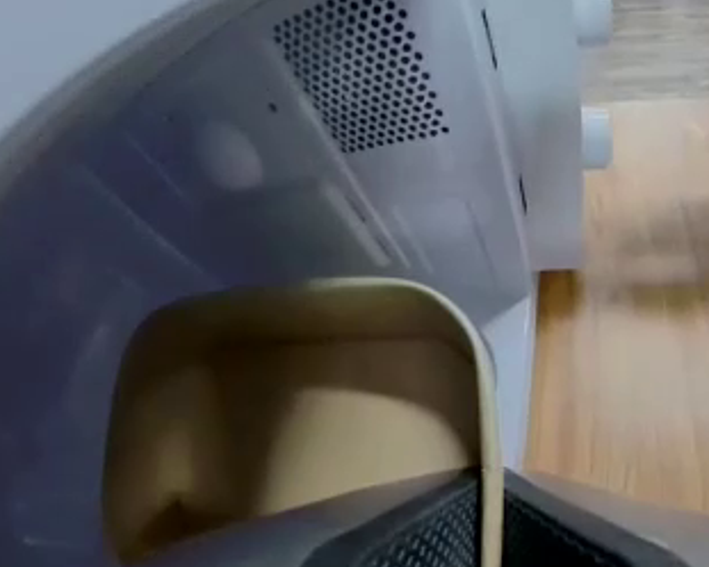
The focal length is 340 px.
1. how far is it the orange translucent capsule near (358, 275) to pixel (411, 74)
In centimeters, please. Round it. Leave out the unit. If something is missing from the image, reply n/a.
n/a
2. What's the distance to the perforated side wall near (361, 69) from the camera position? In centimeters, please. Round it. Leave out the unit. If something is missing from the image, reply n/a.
11
